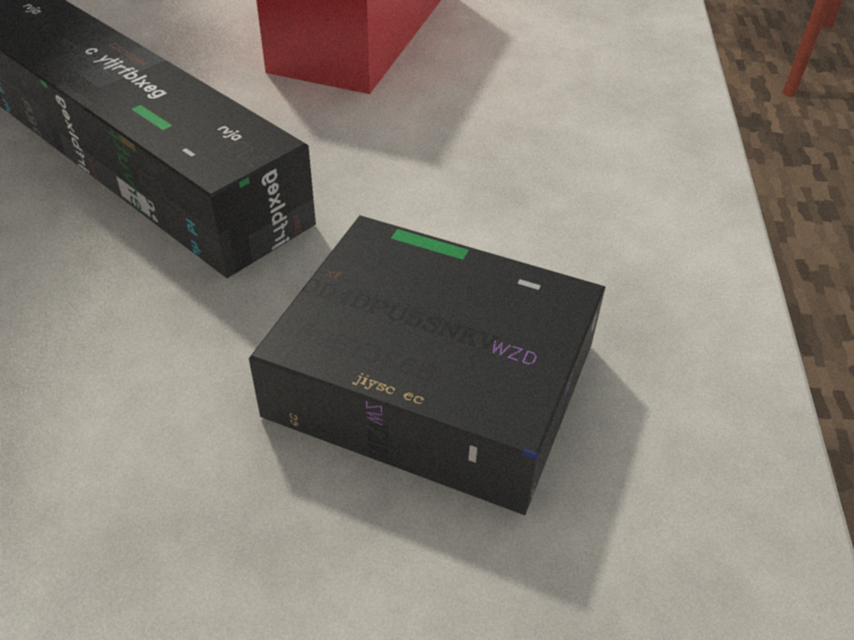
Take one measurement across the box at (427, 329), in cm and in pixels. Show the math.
Actual size ≈ 7.4 cm
Edges: (379, 461), (460, 244)
Size in the image = √((460 − 379)² + (461 − 244)²) = 232 px
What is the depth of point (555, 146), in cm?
35.8
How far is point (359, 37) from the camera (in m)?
0.365
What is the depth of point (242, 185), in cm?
27.6
